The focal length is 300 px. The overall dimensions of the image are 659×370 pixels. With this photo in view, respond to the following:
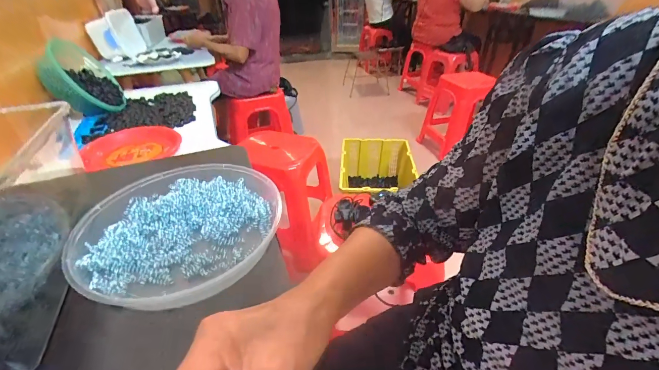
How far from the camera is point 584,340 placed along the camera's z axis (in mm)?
169

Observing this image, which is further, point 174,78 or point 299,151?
point 174,78

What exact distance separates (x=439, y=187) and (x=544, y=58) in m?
0.126

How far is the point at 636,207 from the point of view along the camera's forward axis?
0.499 feet

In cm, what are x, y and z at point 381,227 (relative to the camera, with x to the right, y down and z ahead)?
(5.2, 4.3, 30.7)

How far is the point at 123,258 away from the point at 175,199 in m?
0.095

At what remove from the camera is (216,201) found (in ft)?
1.355

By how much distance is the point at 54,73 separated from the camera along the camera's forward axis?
0.871 meters

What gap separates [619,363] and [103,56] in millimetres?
1973

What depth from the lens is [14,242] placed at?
29.4cm

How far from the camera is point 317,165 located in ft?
3.807

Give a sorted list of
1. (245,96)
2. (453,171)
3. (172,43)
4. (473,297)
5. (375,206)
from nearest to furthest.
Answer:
(473,297) → (453,171) → (375,206) → (245,96) → (172,43)

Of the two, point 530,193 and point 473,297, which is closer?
point 530,193

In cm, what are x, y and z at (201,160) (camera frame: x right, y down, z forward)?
(-24.2, -4.7, 57.6)

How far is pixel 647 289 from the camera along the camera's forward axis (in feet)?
0.450

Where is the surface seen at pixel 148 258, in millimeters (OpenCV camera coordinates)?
(-209, 84, 350)

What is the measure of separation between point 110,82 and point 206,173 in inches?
36.76

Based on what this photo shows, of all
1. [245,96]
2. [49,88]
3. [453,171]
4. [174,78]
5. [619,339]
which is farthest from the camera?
[245,96]

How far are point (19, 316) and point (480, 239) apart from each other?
39.5 cm

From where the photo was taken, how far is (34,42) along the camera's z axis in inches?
44.43

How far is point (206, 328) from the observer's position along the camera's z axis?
170 millimetres

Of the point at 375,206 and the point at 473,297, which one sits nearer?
the point at 473,297

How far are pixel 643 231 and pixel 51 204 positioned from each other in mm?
527
